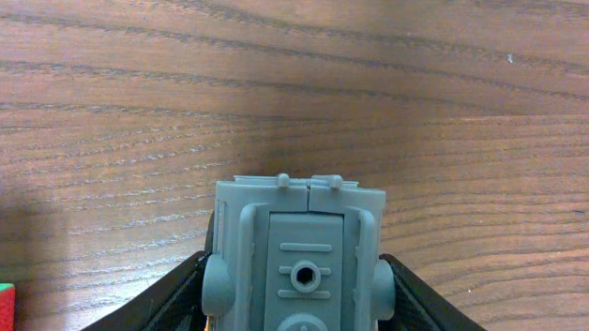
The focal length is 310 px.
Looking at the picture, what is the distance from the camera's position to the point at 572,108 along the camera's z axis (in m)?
0.151

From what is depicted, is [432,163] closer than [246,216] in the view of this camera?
No

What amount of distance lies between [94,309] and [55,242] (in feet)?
0.111

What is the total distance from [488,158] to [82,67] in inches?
7.57

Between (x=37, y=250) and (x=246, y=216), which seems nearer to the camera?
(x=246, y=216)

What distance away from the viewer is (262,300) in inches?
2.86

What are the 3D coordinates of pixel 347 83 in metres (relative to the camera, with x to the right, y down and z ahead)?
(0.025, -0.038, 0.142)

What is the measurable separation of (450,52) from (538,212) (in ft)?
0.291

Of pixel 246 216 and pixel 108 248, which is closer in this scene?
pixel 246 216

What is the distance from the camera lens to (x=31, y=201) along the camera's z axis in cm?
13.0

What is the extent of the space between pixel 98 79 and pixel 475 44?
177mm

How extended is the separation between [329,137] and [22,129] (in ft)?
0.443

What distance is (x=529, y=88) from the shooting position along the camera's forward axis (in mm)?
149

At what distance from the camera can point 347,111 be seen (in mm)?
142

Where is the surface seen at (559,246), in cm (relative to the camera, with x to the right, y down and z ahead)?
(12.9, 3.9, 14.8)

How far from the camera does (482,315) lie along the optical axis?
0.144m

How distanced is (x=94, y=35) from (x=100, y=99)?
2.9 cm

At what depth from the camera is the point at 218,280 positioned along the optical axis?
0.073 m

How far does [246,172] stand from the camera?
0.137 m

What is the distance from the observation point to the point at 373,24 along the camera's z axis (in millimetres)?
144

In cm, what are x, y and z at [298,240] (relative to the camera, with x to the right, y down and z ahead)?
(0.1, 1.8, 7.4)
